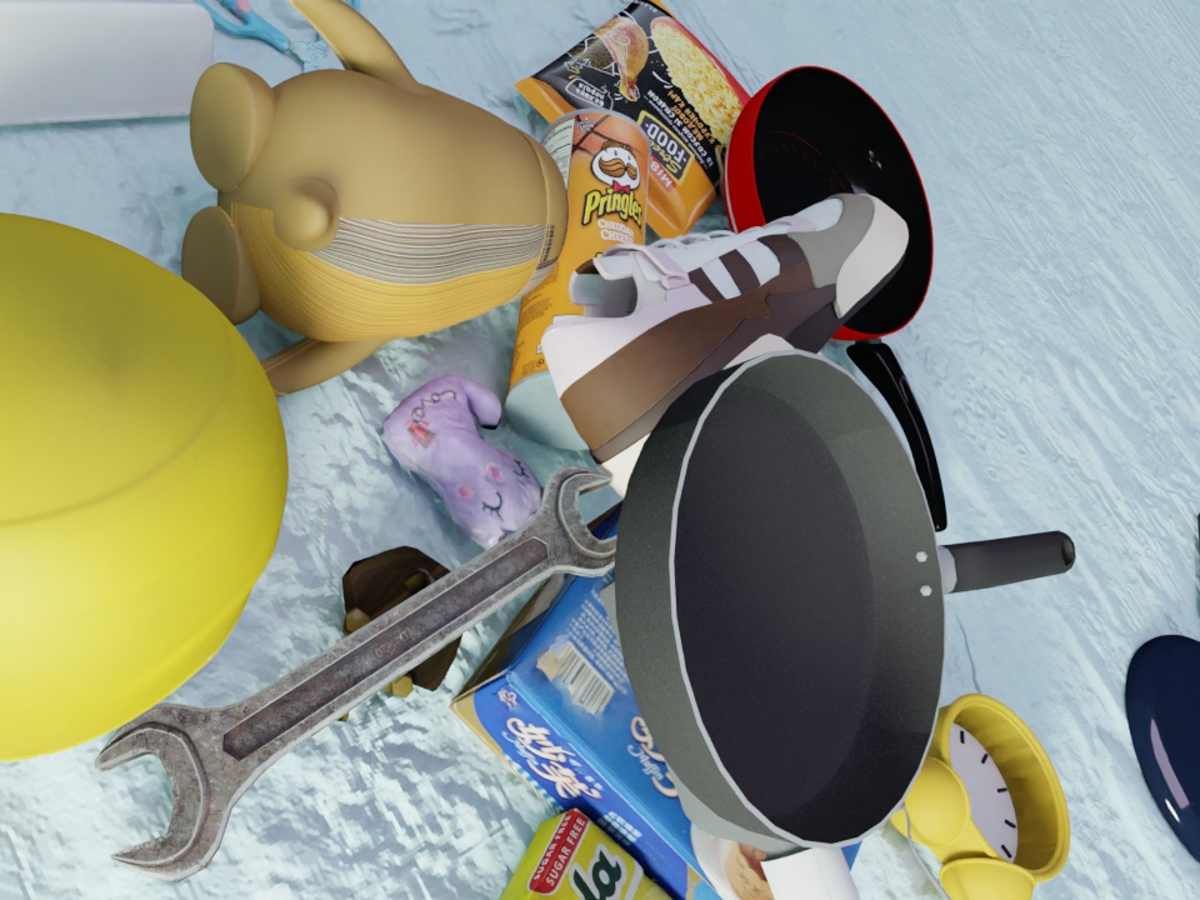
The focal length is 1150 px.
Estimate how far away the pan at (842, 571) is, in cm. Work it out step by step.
Edge pixels: (906, 442), (670, 769)
True size parallel to the image plane ≈ 19.0 cm
Apparent size = √((906 − 670)² + (769 − 442)²) = 403 px
Distance = focal length × true size ÷ apparent size = 1150 × 19.0 ÷ 403 = 54.2 cm
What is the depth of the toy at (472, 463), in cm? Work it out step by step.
Edge pixels: (413, 392), (529, 518)
True size parallel to the image plane ≈ 9.4 cm
Apparent size = √((529 − 413)² + (518 − 392)²) = 171 px
Distance = focal length × true size ÷ apparent size = 1150 × 9.4 ÷ 171 = 63.2 cm
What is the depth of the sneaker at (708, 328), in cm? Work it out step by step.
Edge pixels: (571, 425), (881, 201)
True size parallel to the image plane ≈ 21.2 cm
Apparent size = √((881 − 571)² + (425 − 201)²) = 382 px
Distance = focal length × true size ÷ apparent size = 1150 × 21.2 ÷ 382 = 63.8 cm
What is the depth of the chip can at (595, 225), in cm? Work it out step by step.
Edge pixels: (603, 109), (554, 448)
True size parallel to the image plane ≈ 21.2 cm
Apparent size = √((603 − 554)² + (448 − 109)²) = 343 px
Distance = focal length × true size ÷ apparent size = 1150 × 21.2 ÷ 343 = 71.1 cm
